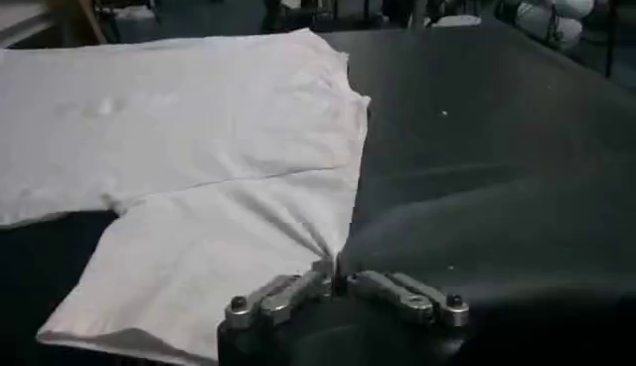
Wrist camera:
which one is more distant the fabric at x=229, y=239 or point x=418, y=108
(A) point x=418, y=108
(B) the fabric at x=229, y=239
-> (A) point x=418, y=108
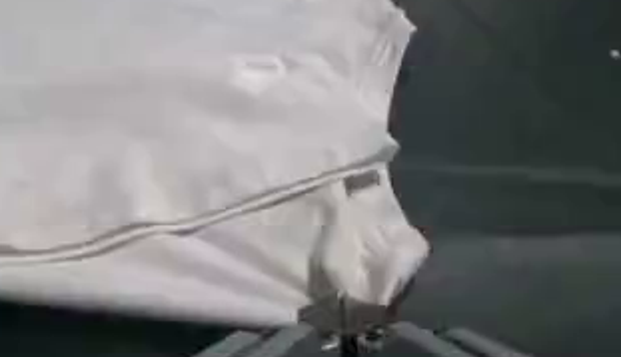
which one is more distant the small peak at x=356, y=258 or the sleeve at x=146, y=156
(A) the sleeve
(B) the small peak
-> (A) the sleeve
